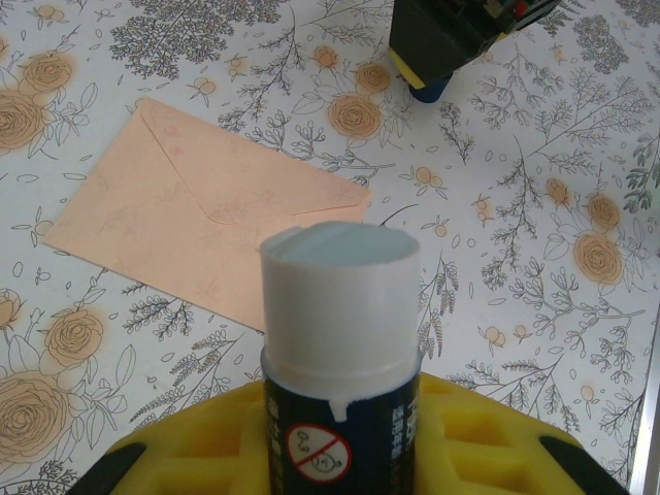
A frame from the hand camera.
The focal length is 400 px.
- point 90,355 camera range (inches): 8
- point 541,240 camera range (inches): 11
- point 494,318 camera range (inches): 10
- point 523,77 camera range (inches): 13
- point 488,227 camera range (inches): 11
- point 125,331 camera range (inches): 8
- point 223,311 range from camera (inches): 9
